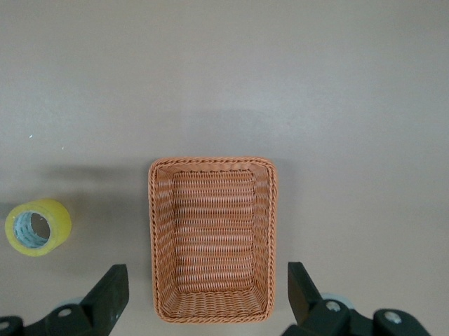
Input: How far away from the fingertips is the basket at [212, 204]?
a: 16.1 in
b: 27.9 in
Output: a: 16.1 in
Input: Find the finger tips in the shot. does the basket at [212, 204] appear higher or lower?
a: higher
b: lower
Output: a: higher
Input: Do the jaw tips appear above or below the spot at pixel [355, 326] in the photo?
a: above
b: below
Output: a: above
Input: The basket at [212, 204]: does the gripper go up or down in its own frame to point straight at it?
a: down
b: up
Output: a: down
